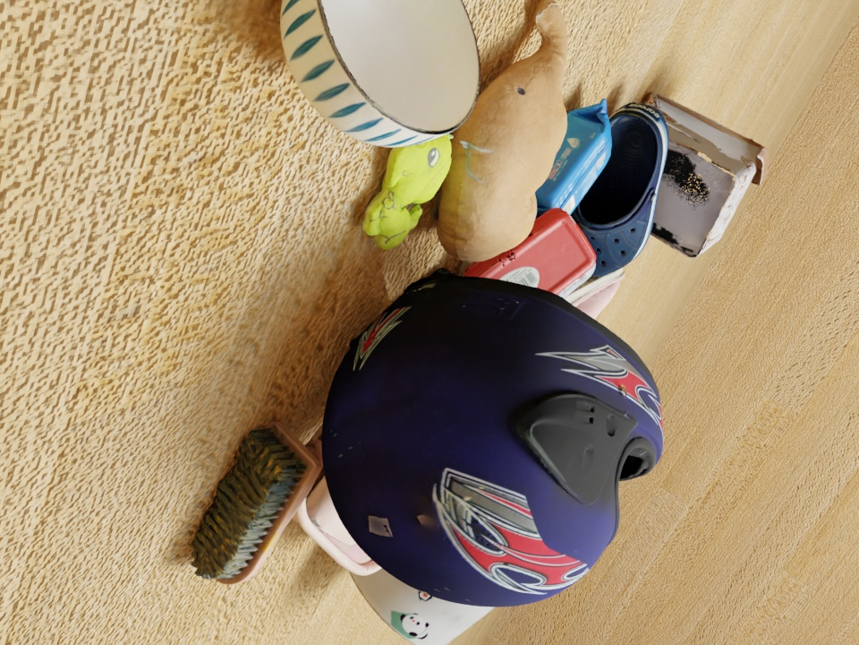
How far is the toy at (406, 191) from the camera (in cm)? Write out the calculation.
Opposite edges: (443, 135), (386, 249)
True span across the line of sight ≈ 9.9 cm
Span in the image = √((443 − 386)² + (249 − 135)²) = 127 px
Focal length ≈ 820 px
Depth = focal length × true span ÷ span in the image = 820 × 9.9 ÷ 127 = 63.9 cm
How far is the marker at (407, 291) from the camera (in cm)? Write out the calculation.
Opposite edges: (355, 338), (453, 272)
True span across the line of sight ≈ 11.2 cm
Span in the image = √((453 − 355)² + (338 − 272)²) = 118 px
Depth = focal length × true span ÷ span in the image = 820 × 11.2 ÷ 118 = 77.8 cm
